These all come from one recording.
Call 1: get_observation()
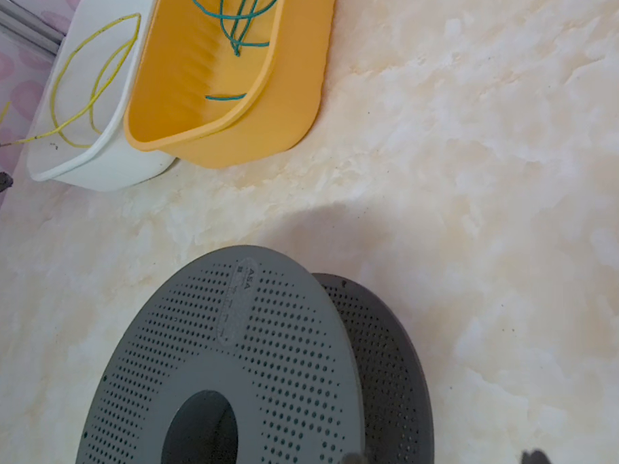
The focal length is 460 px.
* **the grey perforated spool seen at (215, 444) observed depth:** 29.5 centimetres.
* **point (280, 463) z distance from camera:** 21.5 centimetres.
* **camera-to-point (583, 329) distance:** 19.8 centimetres.
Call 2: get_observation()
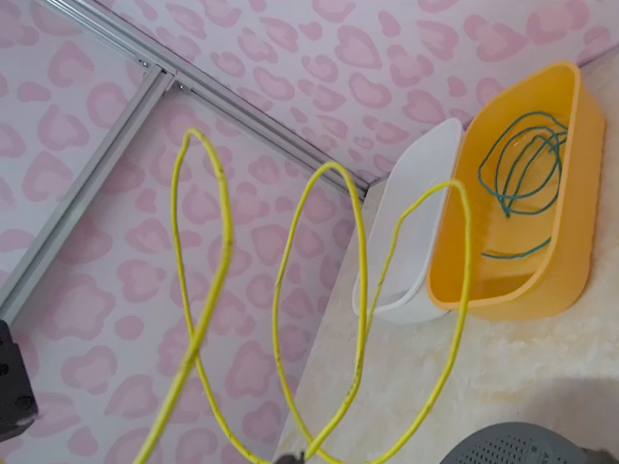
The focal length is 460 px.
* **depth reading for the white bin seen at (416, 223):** 64.3 centimetres.
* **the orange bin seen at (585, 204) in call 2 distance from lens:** 34.2 centimetres.
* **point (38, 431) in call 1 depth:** 49.2 centimetres.
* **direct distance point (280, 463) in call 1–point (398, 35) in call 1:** 27.9 centimetres.
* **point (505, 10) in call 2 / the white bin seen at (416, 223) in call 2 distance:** 28.9 centimetres.
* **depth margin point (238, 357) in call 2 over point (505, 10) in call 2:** 35.6 centimetres.
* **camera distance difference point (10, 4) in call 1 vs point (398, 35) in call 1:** 46.6 centimetres.
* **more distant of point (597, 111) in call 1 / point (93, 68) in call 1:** Point (93, 68) in call 1.
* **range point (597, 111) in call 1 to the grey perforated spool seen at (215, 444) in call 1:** 28.4 centimetres.
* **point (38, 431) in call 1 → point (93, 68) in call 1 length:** 34.5 centimetres.
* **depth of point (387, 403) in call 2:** 53.1 centimetres.
